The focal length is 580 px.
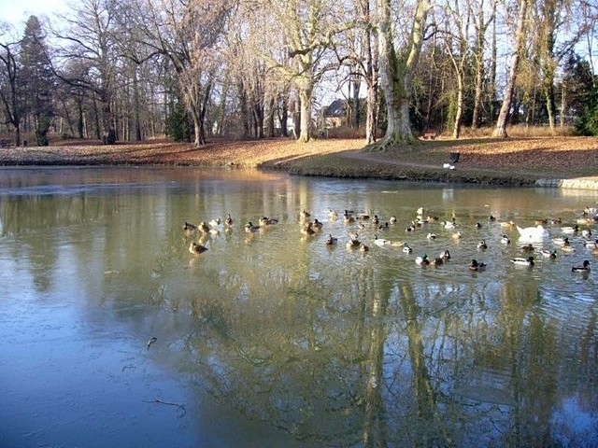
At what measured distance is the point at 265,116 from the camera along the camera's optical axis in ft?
185

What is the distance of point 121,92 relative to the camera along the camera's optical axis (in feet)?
167

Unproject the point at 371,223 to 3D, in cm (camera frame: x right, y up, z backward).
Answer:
(167, 1, -1344)

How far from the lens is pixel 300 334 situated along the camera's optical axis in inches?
252

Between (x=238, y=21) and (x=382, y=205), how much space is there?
1858cm

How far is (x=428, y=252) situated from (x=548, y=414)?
228 inches

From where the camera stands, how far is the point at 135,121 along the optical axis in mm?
60031

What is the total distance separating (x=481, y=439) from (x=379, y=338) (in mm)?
2048

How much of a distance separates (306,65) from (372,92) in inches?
170

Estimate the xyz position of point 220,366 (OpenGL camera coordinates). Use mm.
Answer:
(-750, -1370, -5594)

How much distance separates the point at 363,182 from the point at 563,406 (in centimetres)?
1938

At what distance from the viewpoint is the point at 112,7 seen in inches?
1641

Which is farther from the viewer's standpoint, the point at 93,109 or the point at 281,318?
the point at 93,109

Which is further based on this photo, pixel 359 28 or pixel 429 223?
pixel 359 28

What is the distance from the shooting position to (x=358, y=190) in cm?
2080

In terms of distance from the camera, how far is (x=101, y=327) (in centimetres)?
661

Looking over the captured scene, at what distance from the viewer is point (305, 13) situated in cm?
3012

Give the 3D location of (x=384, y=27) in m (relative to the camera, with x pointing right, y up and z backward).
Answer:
(3.98, 9.17, -27.11)

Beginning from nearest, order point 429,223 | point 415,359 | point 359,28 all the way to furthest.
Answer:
1. point 415,359
2. point 429,223
3. point 359,28

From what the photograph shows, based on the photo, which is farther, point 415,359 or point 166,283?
point 166,283

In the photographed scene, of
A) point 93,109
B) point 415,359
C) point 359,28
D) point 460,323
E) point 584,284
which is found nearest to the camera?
point 415,359

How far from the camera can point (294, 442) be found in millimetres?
4297

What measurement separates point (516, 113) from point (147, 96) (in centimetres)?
3360
